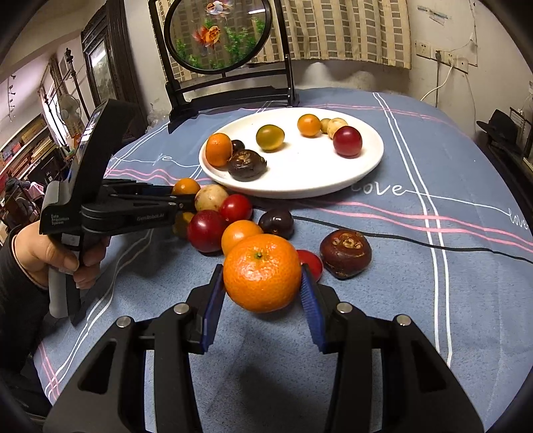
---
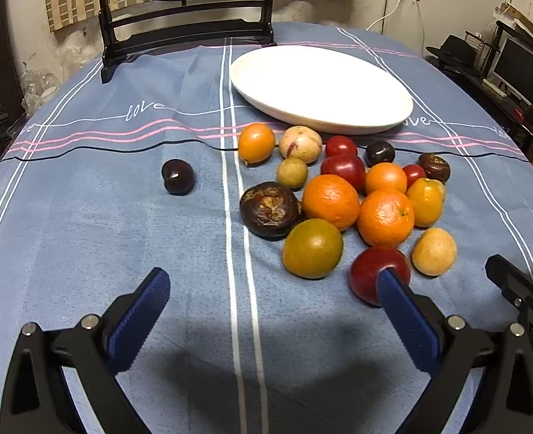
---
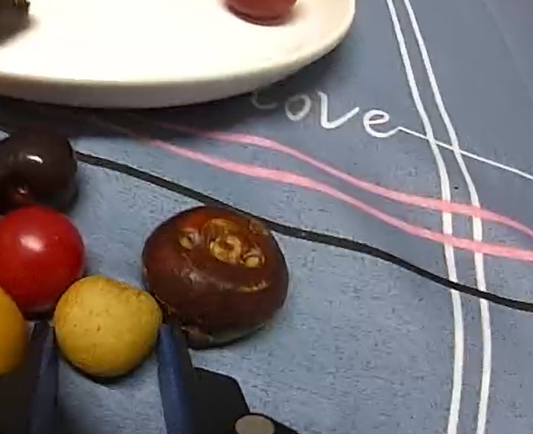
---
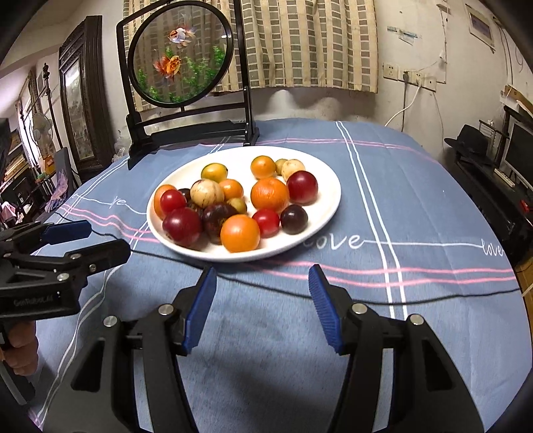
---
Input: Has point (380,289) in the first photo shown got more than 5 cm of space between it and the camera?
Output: yes
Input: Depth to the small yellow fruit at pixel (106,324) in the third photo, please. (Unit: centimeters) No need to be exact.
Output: Its depth is about 11 cm.
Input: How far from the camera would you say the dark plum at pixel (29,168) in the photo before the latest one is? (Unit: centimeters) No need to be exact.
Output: Roughly 13 cm.
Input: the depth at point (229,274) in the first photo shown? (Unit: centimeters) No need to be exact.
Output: Around 11 cm.
